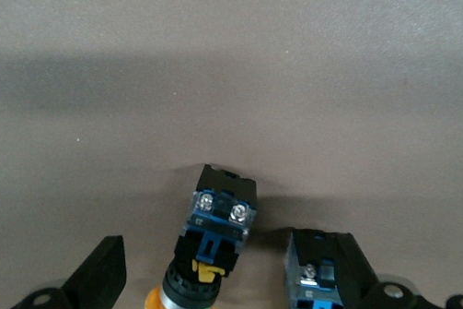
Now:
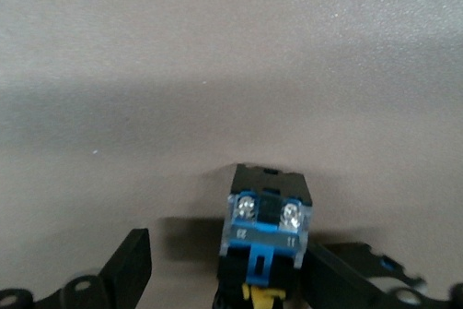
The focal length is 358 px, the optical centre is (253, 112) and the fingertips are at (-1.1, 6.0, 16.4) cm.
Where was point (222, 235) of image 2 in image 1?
[184, 219]
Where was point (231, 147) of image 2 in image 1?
[203, 146]
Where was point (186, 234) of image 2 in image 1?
[154, 213]
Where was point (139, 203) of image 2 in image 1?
[116, 183]
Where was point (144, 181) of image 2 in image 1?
[124, 167]
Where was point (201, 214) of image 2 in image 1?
[170, 198]
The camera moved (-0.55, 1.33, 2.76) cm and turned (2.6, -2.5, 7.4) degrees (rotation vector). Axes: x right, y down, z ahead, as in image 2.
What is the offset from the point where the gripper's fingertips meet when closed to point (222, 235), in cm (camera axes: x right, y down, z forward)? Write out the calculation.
Match in image 1: (184, 219)
Lens distortion: small
Without the rotation = (184, 219) rotated by (-2.6, 2.5, -7.4) degrees = (215, 243)
Shift in y = 243 − 235 = 8 px, too small to triangulate
Depth by eye ≈ 12.1 cm
Right of the camera = (x − centre x) × depth / focal length = (222 − 253) × 12.1 / 358 = -1.0 cm
Down from the camera = (y − centre y) × depth / focal length = (235 − 112) × 12.1 / 358 = 4.2 cm
From the fingertips = (right, down, depth) − fingertips = (-1.0, 4.2, 12.1) − (-1.1, 6.0, 16.4) = (0.1, -1.8, -4.3) cm
Between the fingers? no
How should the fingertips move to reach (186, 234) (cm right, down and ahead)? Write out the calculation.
Match in image 1: (154, 213)
Lens distortion: small
Without the rotation = (154, 213) rotated by (-2.6, 2.5, -7.4) degrees = (184, 241)
Shift in y = 241 − 234 = 7 px, too small to triangulate
Depth by eye ≈ 15.6 cm
Right of the camera = (x − centre x) × depth / focal length = (186 − 253) × 15.6 / 358 = -2.9 cm
Down from the camera = (y − centre y) × depth / focal length = (234 − 112) × 15.6 / 358 = 5.3 cm
From the fingertips = (right, down, depth) − fingertips = (-2.9, 5.3, 15.6) − (-1.1, 6.0, 16.4) = (-1.8, -0.7, -0.8) cm
Between the fingers? yes
